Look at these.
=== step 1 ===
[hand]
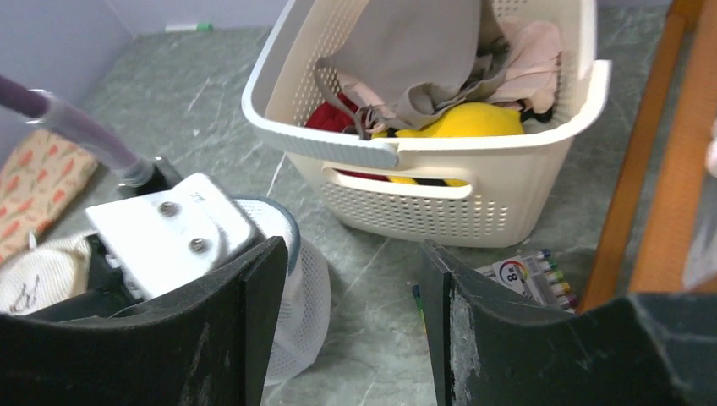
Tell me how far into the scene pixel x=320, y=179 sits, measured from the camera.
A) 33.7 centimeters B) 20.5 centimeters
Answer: A
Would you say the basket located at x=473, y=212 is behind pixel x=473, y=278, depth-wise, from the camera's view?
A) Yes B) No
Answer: A
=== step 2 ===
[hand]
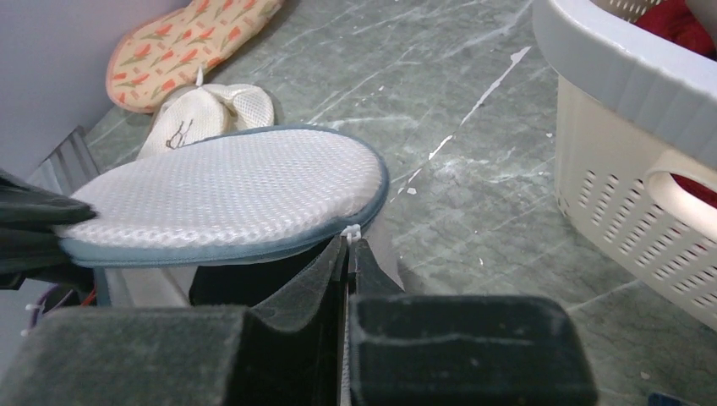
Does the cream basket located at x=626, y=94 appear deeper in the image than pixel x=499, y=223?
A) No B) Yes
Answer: A
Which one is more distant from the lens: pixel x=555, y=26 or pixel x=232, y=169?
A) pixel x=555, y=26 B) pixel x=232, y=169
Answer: B
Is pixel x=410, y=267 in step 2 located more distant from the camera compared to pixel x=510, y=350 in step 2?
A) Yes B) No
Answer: A
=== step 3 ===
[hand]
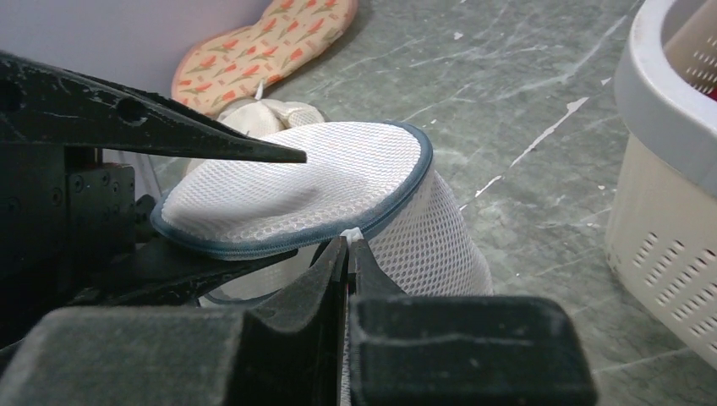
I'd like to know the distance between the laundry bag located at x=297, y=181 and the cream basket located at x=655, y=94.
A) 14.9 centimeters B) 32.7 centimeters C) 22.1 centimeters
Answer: A
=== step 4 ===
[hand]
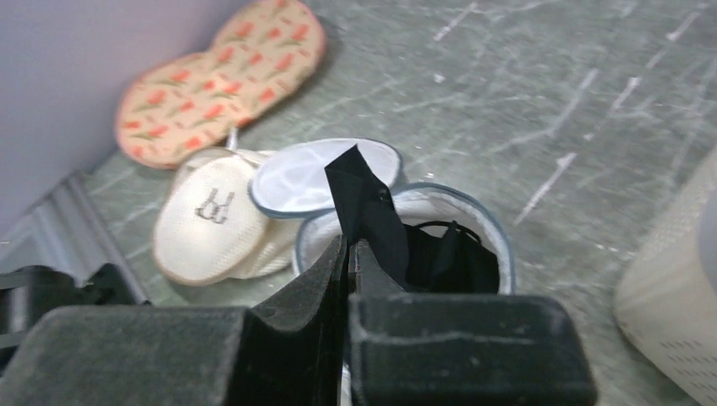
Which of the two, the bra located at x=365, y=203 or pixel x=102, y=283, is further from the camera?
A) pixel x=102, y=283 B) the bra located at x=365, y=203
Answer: A
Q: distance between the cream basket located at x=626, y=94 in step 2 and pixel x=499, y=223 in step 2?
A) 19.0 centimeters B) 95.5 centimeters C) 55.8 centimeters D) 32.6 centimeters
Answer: A
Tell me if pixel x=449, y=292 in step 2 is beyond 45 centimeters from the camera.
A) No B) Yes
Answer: A
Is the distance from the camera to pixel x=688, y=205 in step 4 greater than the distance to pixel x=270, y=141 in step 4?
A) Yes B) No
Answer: B
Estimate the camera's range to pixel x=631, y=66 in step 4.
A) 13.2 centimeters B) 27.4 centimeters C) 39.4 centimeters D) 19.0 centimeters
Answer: C
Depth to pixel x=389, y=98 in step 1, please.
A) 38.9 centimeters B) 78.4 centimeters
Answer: A
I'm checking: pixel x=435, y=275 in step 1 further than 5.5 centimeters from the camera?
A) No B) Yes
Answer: B
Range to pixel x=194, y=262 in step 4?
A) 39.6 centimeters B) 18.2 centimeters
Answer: A
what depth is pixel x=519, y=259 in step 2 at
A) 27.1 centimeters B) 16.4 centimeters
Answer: A
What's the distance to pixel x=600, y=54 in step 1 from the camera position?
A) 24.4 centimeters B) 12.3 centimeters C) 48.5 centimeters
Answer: C
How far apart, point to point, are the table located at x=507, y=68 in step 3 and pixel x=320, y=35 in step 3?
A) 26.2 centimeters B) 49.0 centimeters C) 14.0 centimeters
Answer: A
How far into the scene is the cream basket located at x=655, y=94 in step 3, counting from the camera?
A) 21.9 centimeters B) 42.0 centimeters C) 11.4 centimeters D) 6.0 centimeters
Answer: C
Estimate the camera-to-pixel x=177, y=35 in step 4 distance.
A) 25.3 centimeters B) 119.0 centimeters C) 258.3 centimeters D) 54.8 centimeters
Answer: D
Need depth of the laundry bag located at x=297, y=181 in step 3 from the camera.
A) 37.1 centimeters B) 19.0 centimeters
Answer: B
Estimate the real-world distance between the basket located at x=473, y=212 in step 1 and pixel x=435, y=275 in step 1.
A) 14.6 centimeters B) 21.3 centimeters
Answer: B
